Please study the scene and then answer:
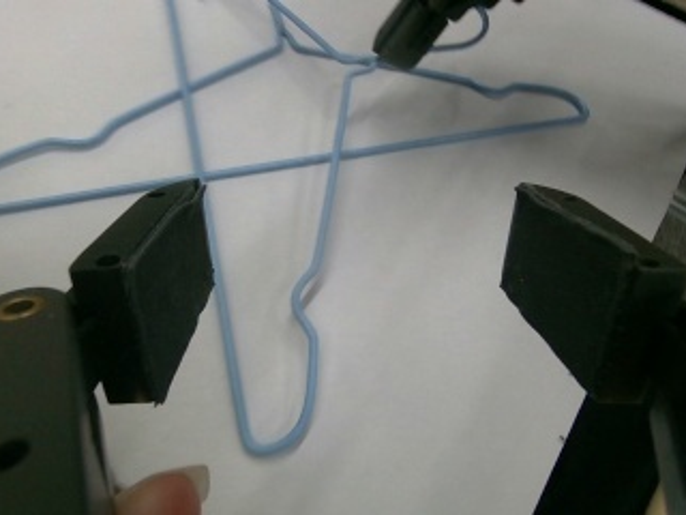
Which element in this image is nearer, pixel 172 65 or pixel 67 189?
pixel 67 189

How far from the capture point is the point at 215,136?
0.281 meters

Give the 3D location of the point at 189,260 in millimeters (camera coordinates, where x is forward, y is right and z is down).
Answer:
(98, -33, 1)

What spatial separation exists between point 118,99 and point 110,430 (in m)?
0.195

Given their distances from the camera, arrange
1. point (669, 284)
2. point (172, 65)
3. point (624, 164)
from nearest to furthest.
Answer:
point (669, 284) < point (172, 65) < point (624, 164)

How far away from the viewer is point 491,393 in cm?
23.3

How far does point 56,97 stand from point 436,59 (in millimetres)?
259

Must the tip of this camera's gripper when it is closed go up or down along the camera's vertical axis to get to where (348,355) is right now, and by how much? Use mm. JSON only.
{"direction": "down", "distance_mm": 53}

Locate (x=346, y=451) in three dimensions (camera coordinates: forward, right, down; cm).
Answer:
(20.8, 0.1, 8.7)

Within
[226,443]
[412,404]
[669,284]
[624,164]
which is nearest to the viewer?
[669,284]

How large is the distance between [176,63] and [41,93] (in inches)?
3.27

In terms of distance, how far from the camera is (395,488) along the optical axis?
0.670ft

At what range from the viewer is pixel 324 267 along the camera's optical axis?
25.1 centimetres

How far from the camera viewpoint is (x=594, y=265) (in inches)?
3.33

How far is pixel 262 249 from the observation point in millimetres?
250

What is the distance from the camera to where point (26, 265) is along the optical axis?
0.731ft

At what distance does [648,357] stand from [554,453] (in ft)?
0.554

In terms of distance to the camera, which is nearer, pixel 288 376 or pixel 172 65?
pixel 288 376

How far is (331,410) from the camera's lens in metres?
0.216

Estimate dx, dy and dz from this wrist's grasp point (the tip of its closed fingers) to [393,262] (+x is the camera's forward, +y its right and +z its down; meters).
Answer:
(0.152, 0.026, 0.008)

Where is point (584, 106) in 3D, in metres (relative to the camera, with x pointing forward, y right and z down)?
(0.346, 0.178, -0.112)

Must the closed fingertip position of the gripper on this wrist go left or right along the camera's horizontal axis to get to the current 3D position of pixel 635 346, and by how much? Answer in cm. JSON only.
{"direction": "right", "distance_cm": 4.8}

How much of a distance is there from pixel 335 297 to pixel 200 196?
0.146 meters

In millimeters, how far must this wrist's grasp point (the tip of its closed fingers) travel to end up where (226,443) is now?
137

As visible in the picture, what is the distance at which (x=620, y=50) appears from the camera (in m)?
0.388

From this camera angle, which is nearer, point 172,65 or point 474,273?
point 474,273

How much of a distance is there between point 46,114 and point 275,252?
0.161 metres
